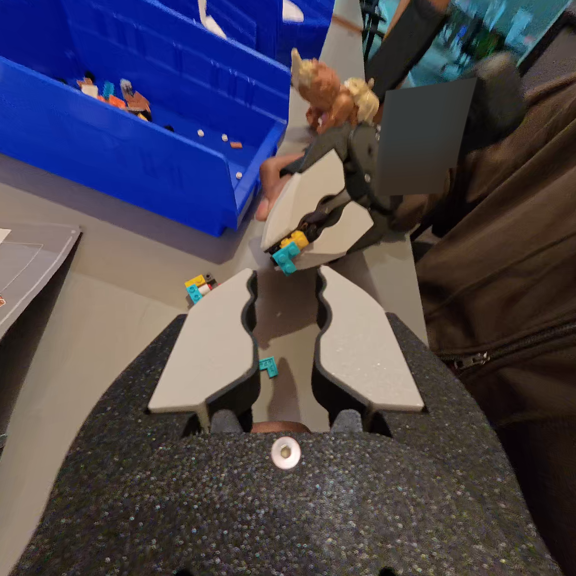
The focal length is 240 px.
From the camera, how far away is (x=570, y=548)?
0.563ft

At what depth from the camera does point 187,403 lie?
63 millimetres

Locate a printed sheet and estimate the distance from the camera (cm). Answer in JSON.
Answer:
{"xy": [31, 265], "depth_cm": 18.4}

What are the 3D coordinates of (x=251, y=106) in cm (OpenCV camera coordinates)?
(-4.8, -24.1, 32.2)

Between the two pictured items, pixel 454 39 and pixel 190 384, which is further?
pixel 454 39

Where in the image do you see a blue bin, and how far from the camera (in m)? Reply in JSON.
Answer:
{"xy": [124, 140], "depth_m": 0.183}

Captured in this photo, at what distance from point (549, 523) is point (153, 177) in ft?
1.380

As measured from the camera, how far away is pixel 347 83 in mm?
407

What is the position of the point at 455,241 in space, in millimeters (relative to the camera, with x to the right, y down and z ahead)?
(234, -66, 338)

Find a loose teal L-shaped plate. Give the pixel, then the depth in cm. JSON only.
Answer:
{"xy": [268, 366], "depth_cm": 20.7}

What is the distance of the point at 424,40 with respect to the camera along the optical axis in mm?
669

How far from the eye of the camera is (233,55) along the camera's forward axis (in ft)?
0.941

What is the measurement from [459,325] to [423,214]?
6.73 inches

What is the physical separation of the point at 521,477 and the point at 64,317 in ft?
1.296

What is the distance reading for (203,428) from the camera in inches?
2.58

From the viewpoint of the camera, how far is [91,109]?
6.60 inches

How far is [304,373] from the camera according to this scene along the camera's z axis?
0.716ft

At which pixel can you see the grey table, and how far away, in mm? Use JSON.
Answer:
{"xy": [109, 327], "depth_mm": 190}

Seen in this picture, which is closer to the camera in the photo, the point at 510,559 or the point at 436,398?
the point at 510,559

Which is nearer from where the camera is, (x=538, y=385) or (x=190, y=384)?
(x=190, y=384)

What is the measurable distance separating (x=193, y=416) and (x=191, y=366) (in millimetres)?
15
